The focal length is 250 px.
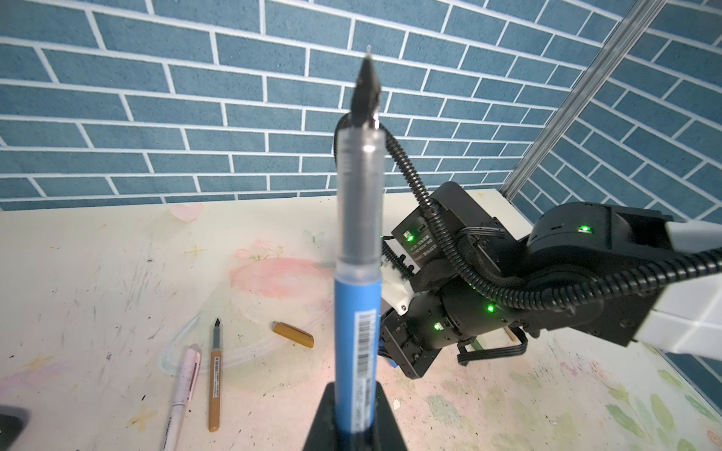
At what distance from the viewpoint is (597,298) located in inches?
5.02

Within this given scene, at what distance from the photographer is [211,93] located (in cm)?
37.2

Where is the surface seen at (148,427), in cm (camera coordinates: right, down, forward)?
(-21.2, 17.6, 26.3)

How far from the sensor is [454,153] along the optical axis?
2.007ft

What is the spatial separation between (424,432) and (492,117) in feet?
1.97

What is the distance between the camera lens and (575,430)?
1.164 ft

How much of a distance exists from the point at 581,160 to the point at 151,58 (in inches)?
34.23

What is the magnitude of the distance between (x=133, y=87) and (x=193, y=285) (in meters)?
0.26

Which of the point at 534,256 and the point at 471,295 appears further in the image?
the point at 471,295

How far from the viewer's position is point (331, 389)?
87mm

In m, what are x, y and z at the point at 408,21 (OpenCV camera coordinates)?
(0.088, -0.322, 0.386)

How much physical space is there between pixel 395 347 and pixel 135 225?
1.472 ft

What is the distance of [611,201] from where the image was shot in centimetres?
57.3

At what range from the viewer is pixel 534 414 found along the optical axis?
1.172ft

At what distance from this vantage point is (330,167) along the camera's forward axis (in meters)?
0.53

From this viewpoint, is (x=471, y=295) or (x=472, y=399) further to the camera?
(x=472, y=399)

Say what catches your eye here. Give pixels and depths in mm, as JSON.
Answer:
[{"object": "pink pen", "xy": [182, 391], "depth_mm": 285}, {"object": "gold pen", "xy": [215, 374], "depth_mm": 304}]

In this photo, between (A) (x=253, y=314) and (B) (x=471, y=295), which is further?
(A) (x=253, y=314)
